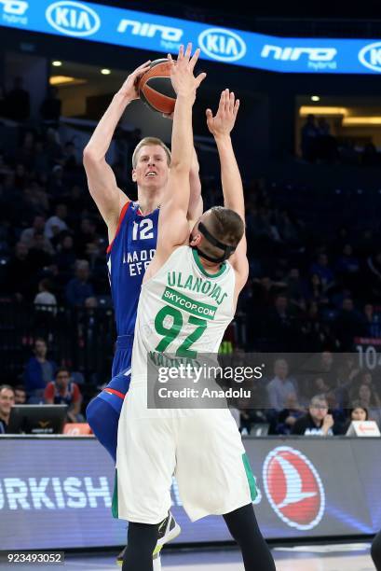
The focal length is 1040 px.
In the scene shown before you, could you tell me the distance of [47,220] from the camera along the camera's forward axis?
1816 cm

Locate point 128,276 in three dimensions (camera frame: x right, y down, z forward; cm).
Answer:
(-34, -5, 572)

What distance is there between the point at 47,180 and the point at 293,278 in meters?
5.06

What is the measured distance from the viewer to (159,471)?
15.0 ft

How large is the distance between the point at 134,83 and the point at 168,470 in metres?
2.25

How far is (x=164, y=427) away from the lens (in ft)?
14.9

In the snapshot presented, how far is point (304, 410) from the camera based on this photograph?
13.5 metres

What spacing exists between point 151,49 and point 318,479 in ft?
51.0

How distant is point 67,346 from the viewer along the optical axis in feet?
48.4

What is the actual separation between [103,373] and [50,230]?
3617 mm

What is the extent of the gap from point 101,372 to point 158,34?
36.4ft

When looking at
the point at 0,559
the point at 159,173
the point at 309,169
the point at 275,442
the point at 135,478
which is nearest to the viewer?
the point at 135,478

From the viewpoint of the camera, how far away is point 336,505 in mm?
9812

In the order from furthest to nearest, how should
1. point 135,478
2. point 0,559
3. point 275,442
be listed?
point 275,442 > point 0,559 > point 135,478

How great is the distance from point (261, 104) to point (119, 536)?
69.1 feet

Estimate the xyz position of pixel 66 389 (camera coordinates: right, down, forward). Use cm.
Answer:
(-153, 128, 1284)

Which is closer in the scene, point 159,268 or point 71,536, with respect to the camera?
point 159,268

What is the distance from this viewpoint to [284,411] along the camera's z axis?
13.3m

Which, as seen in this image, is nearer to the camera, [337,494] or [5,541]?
[5,541]

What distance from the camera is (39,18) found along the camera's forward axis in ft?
70.6

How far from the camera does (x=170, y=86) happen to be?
576 centimetres

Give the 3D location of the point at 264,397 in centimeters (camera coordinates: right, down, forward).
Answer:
(97, 147, 1366)

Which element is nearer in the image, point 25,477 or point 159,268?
point 159,268
